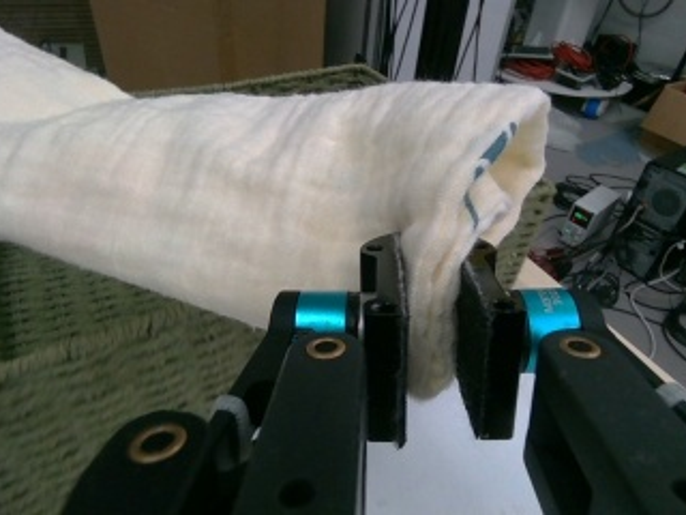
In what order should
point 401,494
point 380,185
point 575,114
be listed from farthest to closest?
point 575,114 → point 401,494 → point 380,185

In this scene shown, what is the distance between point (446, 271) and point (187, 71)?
168.7 centimetres

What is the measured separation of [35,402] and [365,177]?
170mm

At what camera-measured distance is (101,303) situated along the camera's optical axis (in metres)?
0.359

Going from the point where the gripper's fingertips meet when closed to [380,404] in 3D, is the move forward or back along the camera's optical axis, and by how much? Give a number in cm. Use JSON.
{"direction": "back", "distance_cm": 3.2}

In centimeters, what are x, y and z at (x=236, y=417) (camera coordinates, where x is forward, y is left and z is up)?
(6.1, 1.4, -2.1)

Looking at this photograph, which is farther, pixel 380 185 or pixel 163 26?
pixel 163 26

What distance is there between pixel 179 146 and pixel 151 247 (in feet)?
0.103

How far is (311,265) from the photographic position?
0.129 metres

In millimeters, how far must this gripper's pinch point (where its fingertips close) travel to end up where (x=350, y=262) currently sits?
19

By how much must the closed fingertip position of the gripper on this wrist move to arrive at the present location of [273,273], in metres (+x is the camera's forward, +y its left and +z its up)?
(0.022, 0.036, 0.002)

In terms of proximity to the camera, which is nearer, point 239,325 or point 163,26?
point 239,325

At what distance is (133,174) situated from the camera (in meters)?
0.142

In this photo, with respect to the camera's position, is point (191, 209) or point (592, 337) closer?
point (592, 337)

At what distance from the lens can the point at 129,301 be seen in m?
0.361

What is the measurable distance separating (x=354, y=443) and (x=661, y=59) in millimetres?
3336

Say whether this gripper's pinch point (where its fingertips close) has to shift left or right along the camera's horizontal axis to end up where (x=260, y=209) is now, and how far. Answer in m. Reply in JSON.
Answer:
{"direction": "left", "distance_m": 0.039}

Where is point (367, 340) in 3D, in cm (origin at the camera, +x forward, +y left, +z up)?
(7.7, -0.4, -1.4)

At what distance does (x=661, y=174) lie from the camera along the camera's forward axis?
128.5cm

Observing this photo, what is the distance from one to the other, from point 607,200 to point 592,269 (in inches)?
9.47

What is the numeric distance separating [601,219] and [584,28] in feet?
5.881

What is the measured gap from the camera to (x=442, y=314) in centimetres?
9.2

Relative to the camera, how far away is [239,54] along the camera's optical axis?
1.581 m

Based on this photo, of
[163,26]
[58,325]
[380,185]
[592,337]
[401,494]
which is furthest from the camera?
[163,26]

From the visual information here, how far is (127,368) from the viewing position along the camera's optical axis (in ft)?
0.690

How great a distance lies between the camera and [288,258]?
131 mm

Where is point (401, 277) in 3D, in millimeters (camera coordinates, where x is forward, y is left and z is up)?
(89, -11, -4)
